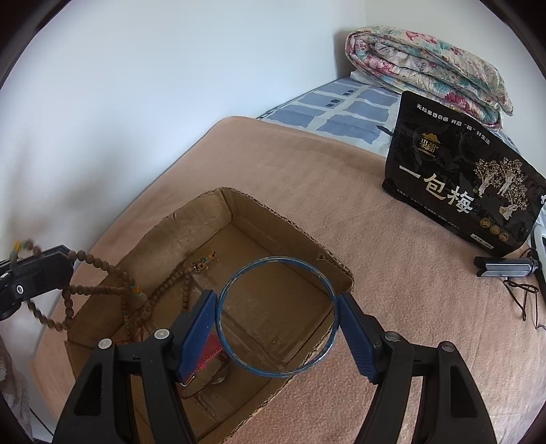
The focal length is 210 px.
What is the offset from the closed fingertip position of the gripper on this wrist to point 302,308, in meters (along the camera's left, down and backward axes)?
(-0.024, 0.030, -0.058)

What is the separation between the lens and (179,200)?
295mm

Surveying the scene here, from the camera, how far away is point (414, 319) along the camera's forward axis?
0.17m

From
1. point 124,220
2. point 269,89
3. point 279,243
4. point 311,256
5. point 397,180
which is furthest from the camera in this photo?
point 269,89

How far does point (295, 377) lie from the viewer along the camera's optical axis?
156 mm

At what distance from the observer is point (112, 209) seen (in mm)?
291

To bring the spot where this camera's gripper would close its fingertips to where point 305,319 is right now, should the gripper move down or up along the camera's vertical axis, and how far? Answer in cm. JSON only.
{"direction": "down", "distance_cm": 3.9}

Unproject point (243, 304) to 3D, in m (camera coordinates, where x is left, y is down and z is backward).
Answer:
(0.030, 0.064, -0.195)

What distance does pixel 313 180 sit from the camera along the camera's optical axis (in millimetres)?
288

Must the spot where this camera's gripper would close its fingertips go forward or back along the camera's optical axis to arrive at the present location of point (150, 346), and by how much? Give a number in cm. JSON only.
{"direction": "back", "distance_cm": 6.6}

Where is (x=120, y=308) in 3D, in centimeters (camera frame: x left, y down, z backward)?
(17.1, 7.9, -17.7)

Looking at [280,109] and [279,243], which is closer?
[279,243]

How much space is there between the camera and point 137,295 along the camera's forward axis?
7.47 inches

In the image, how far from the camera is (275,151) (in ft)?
1.09

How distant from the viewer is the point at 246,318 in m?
0.19

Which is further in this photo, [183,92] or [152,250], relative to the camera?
[183,92]

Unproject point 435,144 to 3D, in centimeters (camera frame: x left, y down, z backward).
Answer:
(-18.5, -10.6, -17.1)

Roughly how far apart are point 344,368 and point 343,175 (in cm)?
25.1

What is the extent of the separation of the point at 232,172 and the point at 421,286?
0.30m

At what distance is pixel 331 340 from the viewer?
0.11 meters

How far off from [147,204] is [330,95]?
2.035 feet

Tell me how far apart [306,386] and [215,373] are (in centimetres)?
8.3

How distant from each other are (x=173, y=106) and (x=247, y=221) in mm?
281

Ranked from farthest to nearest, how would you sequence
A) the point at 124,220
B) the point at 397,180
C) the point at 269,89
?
1. the point at 269,89
2. the point at 124,220
3. the point at 397,180

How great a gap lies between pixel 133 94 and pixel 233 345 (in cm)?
38.4

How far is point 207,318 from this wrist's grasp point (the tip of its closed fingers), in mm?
47

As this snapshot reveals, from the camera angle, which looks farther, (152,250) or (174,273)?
(174,273)
